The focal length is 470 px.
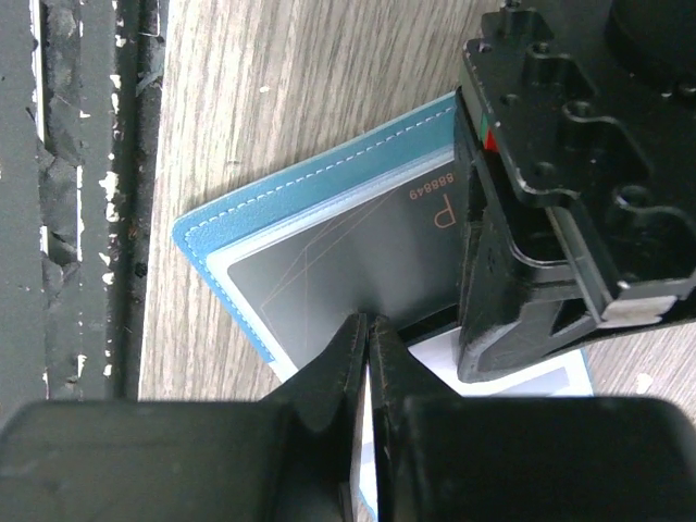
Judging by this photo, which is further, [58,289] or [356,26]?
[58,289]

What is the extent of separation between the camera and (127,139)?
130 mm

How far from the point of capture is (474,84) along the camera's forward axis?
0.092 meters

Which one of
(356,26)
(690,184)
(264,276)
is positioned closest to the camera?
(690,184)

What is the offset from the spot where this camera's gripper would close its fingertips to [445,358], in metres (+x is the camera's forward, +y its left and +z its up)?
(0.000, -0.026, -0.011)

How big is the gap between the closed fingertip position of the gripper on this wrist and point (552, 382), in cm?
6.9

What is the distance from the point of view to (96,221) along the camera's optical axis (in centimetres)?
13.9

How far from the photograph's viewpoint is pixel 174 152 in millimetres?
132

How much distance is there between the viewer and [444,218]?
13.6 centimetres

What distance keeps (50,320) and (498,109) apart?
5.74 inches

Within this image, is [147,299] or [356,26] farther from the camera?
[147,299]

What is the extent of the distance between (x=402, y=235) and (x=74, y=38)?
0.317 ft

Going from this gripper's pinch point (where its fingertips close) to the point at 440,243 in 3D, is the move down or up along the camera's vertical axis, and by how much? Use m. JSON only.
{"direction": "up", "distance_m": 0.025}

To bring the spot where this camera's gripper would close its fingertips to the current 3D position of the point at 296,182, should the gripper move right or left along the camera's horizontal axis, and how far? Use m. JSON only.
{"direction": "left", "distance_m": 0.020}

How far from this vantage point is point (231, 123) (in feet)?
0.424

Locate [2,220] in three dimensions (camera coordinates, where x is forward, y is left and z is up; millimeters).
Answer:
(136, 96, 11)

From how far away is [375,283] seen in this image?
0.471 ft

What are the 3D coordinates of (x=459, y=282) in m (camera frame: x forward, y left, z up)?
(0.137, -0.033, -0.006)

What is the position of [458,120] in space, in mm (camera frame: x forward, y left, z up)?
(112, -27, 34)

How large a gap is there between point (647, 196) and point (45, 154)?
14.0 centimetres

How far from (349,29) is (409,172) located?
0.040m

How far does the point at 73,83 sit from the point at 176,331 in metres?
0.077

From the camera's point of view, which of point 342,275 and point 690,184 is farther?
point 342,275

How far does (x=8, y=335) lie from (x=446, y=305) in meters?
0.139

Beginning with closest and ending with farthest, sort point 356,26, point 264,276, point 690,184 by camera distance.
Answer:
1. point 690,184
2. point 356,26
3. point 264,276

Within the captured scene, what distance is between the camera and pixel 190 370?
0.540 ft

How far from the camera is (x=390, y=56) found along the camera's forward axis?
0.406ft
